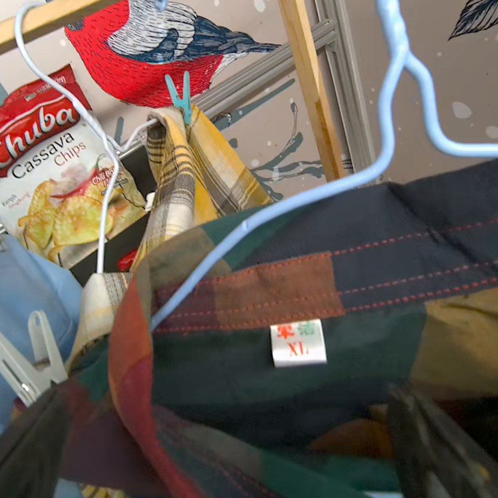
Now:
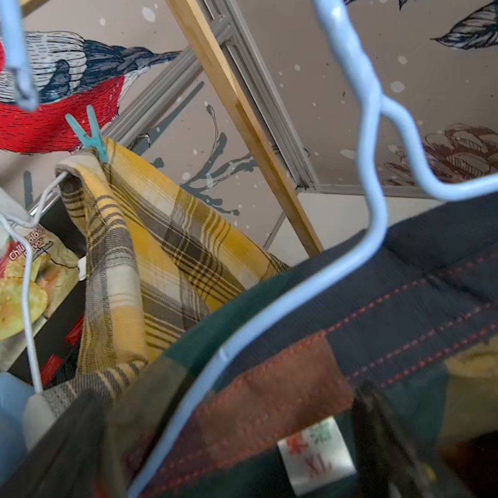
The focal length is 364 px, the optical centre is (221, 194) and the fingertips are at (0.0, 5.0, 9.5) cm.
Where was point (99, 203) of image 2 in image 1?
[176, 150]
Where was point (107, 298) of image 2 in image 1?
[165, 225]
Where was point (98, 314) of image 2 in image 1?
[155, 236]
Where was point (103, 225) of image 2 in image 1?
[175, 169]
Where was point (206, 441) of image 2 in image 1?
[215, 305]
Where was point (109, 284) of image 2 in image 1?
[169, 215]
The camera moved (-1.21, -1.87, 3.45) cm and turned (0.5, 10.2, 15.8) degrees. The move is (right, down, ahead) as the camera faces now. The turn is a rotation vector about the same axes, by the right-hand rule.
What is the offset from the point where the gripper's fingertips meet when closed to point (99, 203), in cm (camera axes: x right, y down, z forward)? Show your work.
Same point in image 1: (176, 150)
Lens distortion: small, but non-square pixels can throw off triangulation
Estimated depth ≈ 28.1 cm
Right of the camera = (x − centre x) × depth ÷ focal length = (99 − 221) × 28.1 ÷ 364 = -9.4 cm
Down from the camera = (y − centre y) × depth ÷ focal length = (203 − 194) × 28.1 ÷ 364 = 0.7 cm
Offset = (right, down, depth) − fingertips = (-9.4, 0.7, 28.1) − (0.0, 5.0, 9.5) = (-9.4, -4.3, 18.6) cm
Is that point where the fingertips would close? no
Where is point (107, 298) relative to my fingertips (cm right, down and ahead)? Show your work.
Same point in image 1: (165, 225)
Lens distortion: small, but non-square pixels can throw off triangulation
Estimated depth ≈ 24.6 cm
Right of the camera ≈ -7.7 cm
Down from the camera ≈ 6.6 cm
Offset = (right, down, depth) − fingertips = (-7.7, 6.6, 24.6) − (0.0, 5.0, 9.5) = (-7.7, 1.6, 15.1) cm
Is that point where the fingertips would close? no
